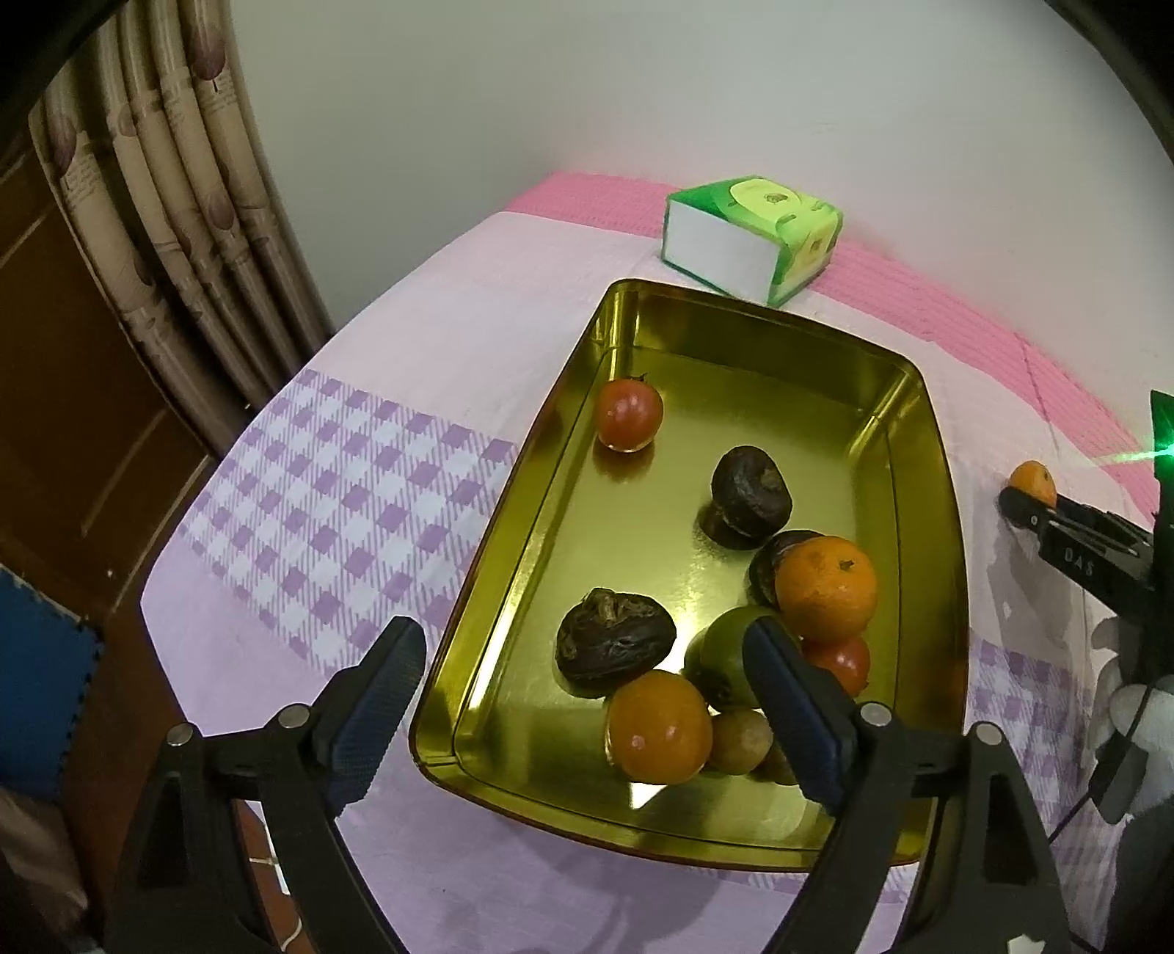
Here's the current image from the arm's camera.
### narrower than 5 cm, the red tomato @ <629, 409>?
Yes.

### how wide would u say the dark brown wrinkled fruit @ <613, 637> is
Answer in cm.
About 3.9 cm.

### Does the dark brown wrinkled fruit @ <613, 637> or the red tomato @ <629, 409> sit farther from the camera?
The red tomato.

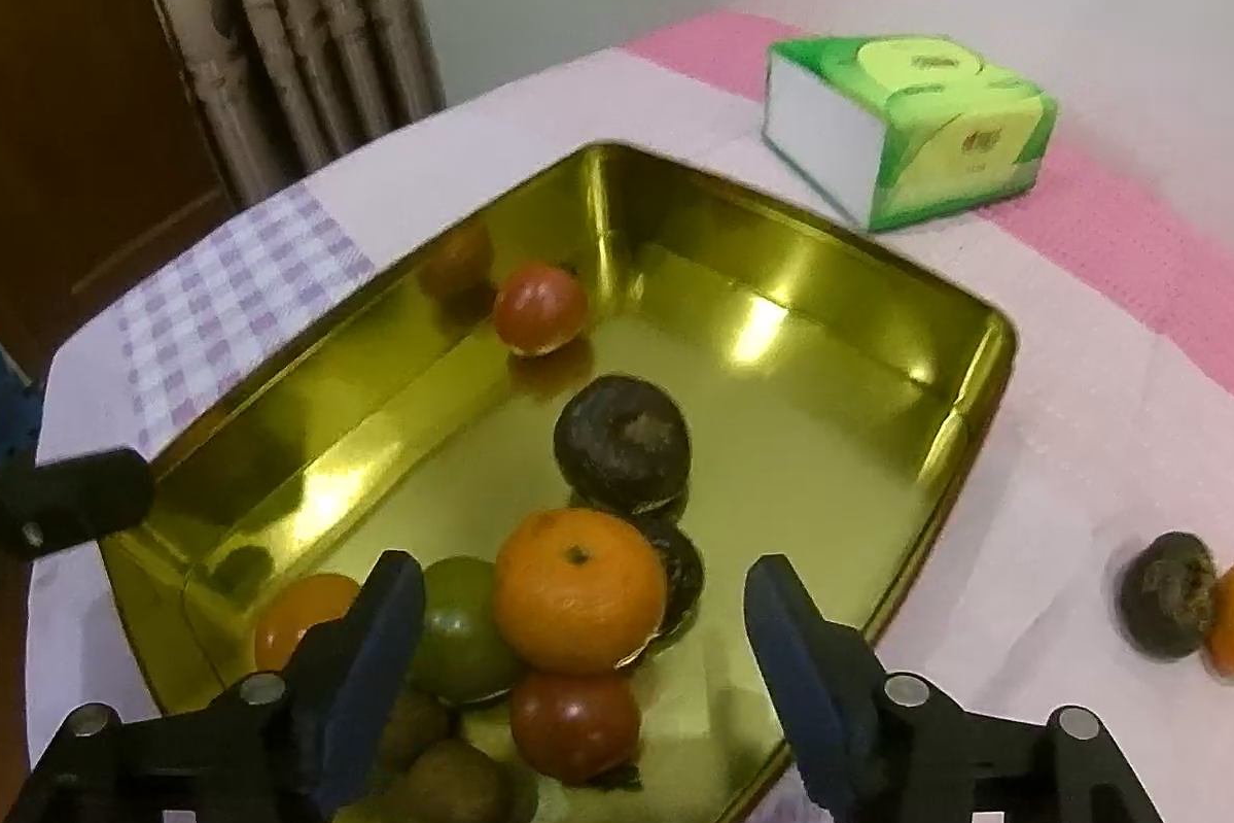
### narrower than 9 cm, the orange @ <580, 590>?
Yes.

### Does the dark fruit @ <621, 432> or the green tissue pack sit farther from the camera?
The green tissue pack.

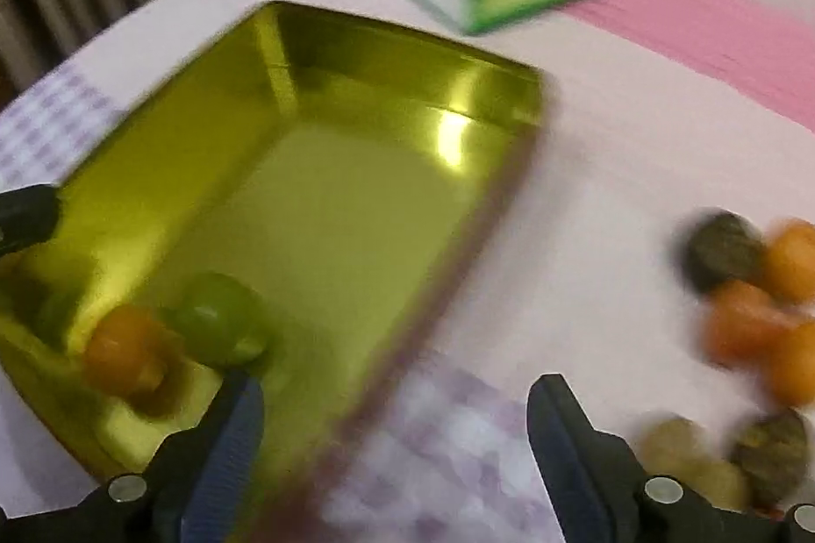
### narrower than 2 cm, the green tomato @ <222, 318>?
No.

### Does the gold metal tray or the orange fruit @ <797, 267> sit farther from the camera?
The gold metal tray.

